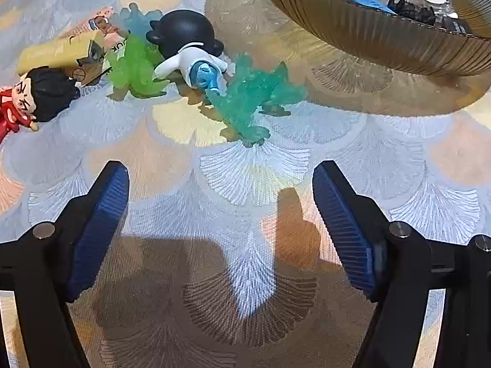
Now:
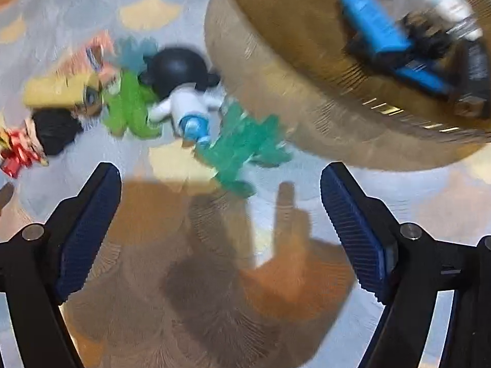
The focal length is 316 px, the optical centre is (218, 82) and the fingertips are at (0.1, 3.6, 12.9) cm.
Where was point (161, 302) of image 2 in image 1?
[168, 266]
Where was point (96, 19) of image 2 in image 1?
[97, 2]
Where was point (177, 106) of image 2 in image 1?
[187, 58]
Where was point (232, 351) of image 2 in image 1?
[260, 317]
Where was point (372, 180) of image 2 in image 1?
[382, 123]
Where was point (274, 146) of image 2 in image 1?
[287, 90]
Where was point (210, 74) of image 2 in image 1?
[216, 41]
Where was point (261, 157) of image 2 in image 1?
[273, 102]
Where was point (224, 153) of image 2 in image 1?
[235, 102]
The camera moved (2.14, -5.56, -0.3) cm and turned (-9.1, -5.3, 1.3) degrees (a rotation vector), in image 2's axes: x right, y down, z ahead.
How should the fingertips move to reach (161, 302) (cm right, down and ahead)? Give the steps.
Match in image 1: (168, 266)
Lens distortion: too large to triangulate
Depth by eye: about 13.4 cm
Right of the camera: about -3.0 cm
Down from the camera: about 11.5 cm
Offset = (right, down, depth) - fingertips = (-3.0, 11.5, 13.4) - (0.1, 3.6, 12.9) = (-3.1, 7.9, 0.5) cm
Between the fingers? no
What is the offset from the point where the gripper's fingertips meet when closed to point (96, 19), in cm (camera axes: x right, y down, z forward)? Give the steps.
Match in image 1: (97, 2)
Lens distortion: significant, but it mostly cancels in the depth
With the camera's turn undone = (97, 2) rotated by (9.1, 5.3, -1.3) degrees = (122, -48)
Parallax in y = -48 - 19 = -67 px
Pixels from centre = -48 - 82 = -130 px
Depth = (focal length * move down - pixels from centre * move ahead) / parallax = (316 * (-5.56) - (-130) * (-0.3)) / (-67) = (-1756.96 - 39) / (-67) = -1795.96 / (-67) = 26.8 cm
Right of the camera: about -11.2 cm
Down from the camera: about -5.8 cm
Offset = (right, down, depth) - fingertips = (-11.2, -5.8, 26.8) - (0.1, 3.6, 12.9) = (-11.3, -9.4, 13.9) cm
Between the fingers? no
